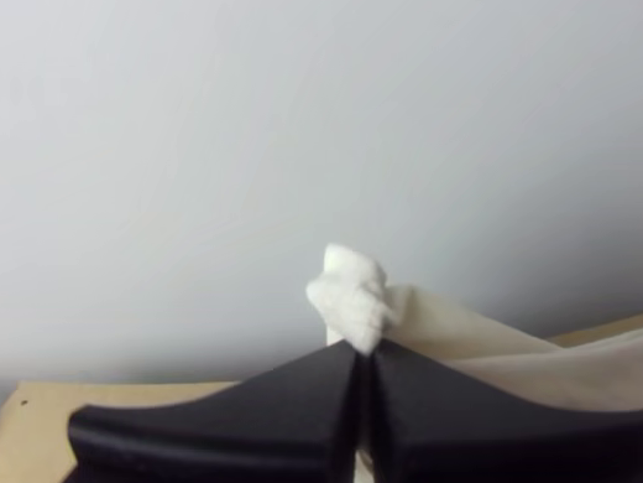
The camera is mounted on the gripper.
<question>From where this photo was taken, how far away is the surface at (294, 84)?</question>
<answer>30.8 centimeters</answer>
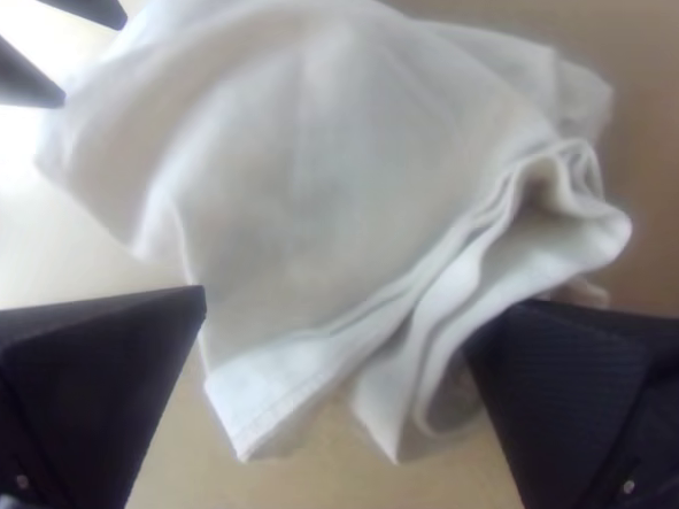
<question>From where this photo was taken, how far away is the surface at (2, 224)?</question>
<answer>29.8 centimeters</answer>
